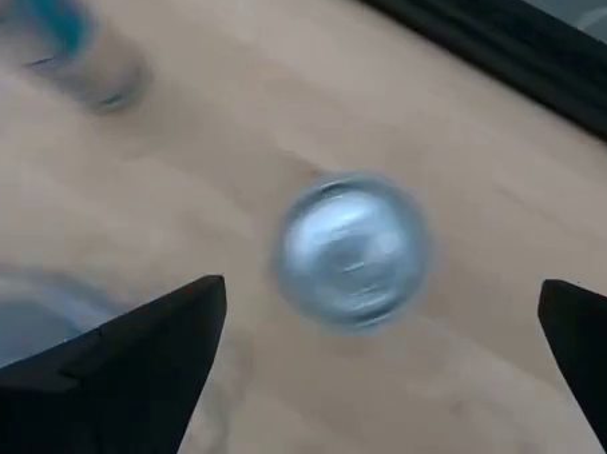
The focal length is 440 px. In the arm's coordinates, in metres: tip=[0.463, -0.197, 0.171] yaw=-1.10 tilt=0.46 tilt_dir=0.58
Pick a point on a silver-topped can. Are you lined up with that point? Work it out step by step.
Silver-topped can: at (352, 251)
Where the gripper would land: (382, 279)
Error right in the picture ~ -0.012 m
Error up in the picture ~ 0.010 m
Picture right, in the arm's axes = (cos(yaw), sin(yaw)) = (cos(-1.10), sin(-1.10)) = (0.454, -0.891)
Picture up, in the arm's axes = (-sin(yaw), cos(yaw)) = (0.891, 0.454)
Move = error right * picture right + error up * picture up = -0.012 * (0.454, -0.891) + 0.010 * (0.891, 0.454) = (0.003, 0.015) m
New position = tip + move = (0.463, -0.197) + (0.003, 0.015) = (0.466, -0.182) m
Distance to move = sqrt(0.003**2 + 0.015**2) = 0.015 m
Lined up (within 0.02 m)? 0.015 < 0.02, so yes
